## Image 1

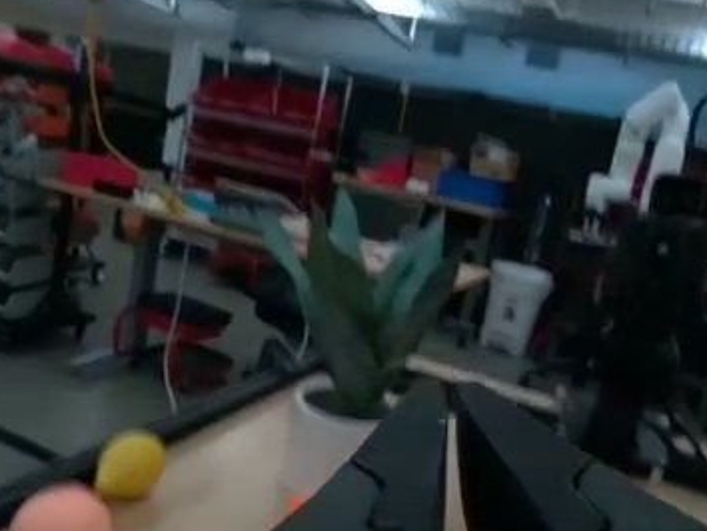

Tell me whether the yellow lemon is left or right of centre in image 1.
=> left
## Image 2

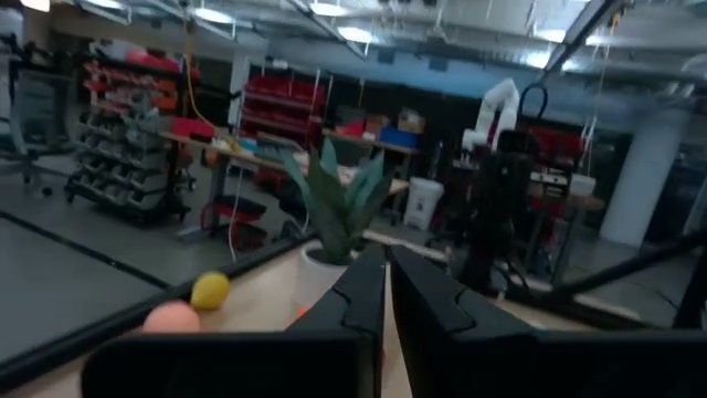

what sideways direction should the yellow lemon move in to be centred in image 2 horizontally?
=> right
